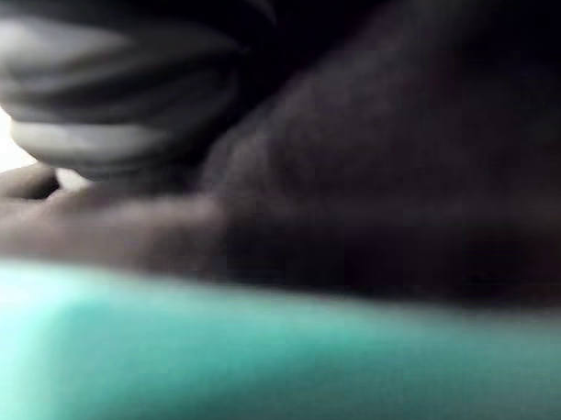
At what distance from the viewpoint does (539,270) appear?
7.1 cm

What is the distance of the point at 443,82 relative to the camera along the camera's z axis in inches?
3.41

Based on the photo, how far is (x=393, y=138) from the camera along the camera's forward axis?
86 millimetres

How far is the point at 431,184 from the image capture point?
0.267 feet

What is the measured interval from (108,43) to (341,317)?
9.2 centimetres

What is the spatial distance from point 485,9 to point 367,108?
40 millimetres

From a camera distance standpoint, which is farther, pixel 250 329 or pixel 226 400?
pixel 250 329

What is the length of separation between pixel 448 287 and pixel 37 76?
0.407 feet

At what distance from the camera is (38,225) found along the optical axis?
3.67 inches

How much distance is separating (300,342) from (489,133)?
75 millimetres

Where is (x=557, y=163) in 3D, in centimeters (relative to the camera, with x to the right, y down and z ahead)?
(7.1, -1.2, 7.7)

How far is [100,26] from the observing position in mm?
75

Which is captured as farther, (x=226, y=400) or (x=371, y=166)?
(x=371, y=166)

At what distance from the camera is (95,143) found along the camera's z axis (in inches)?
3.60

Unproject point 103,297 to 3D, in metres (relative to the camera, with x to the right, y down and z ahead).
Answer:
(-0.066, 0.033, 0.104)

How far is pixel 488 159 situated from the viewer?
0.081 m

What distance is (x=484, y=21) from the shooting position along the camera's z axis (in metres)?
0.084

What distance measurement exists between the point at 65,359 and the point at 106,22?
0.285 feet

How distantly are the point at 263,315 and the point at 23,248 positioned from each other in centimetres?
8.6

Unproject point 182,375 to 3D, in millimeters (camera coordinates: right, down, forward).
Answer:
(-28, 47, 79)
